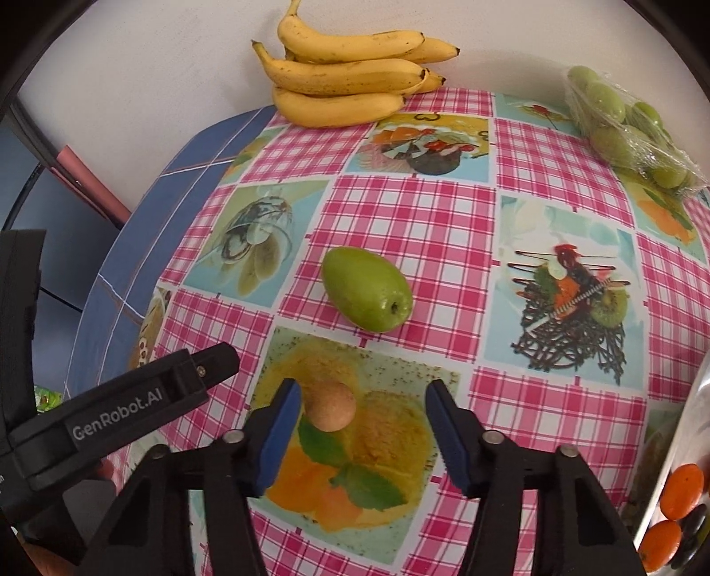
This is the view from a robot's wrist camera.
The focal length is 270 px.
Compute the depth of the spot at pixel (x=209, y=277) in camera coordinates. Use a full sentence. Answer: The range from the camera to the spot at pixel (x=209, y=277) is 207 mm.
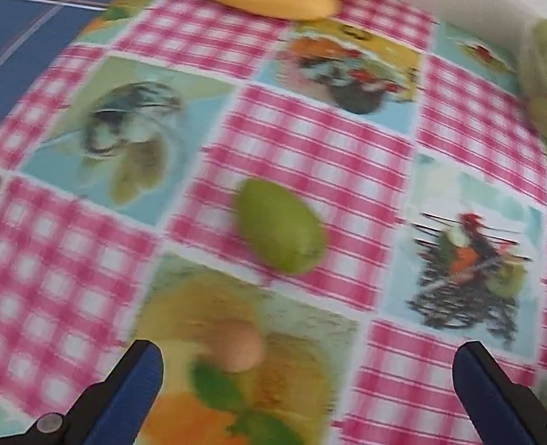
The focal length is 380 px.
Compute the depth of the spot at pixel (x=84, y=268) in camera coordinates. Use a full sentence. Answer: The range from the camera to the spot at pixel (x=84, y=268) is 193 mm.
